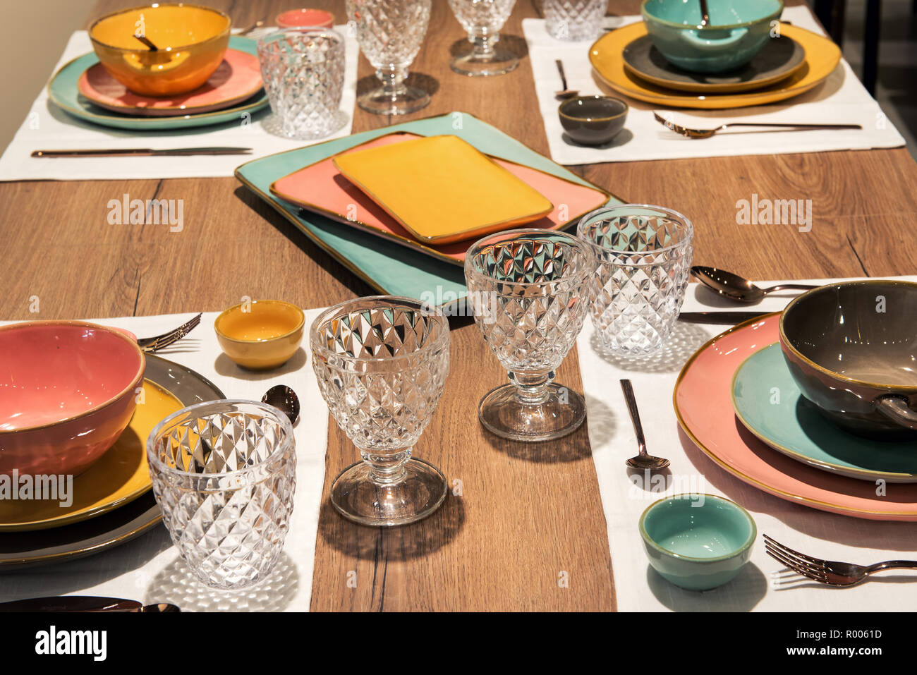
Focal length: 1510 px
The photo places the teal ceramic plate near (373, 247) at a depth of 1.3 meters.
Along the camera's viewing axis, the white linen placemat near (724, 144) is 1.5 meters out.
The range from the camera to the pink ceramic plate near (378, 222) is 1.3 meters.
The pink ceramic plate near (378, 222) and the white linen placemat near (724, 144) sit about 0.4 meters from each other.
Along the camera's viewing axis, the yellow ceramic plate near (669, 97) is 1.6 meters out.
In camera coordinates, the point at (579, 448) has a depth of 1.1 meters.
The photo places the point at (699, 51) at a depth of 1.6 meters.
The point at (113, 164) has a depth from the camera of 1.5 meters.
